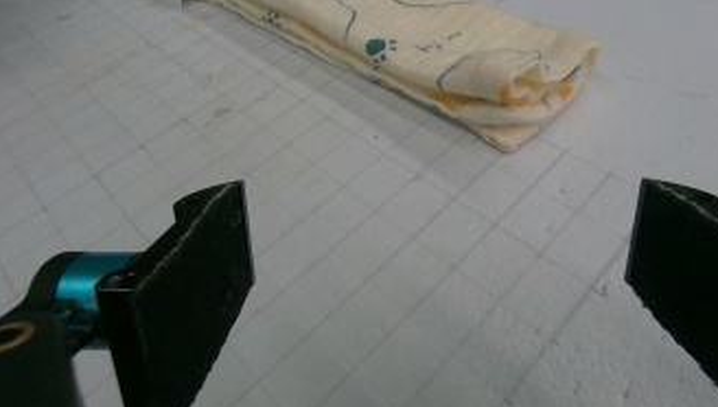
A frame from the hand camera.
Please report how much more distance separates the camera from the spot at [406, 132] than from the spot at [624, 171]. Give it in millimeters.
34
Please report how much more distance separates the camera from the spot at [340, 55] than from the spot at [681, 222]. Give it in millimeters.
158
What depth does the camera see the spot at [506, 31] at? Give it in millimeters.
214
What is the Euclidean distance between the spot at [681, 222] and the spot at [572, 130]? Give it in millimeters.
124
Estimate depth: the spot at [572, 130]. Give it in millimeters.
195
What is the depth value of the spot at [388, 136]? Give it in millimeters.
210
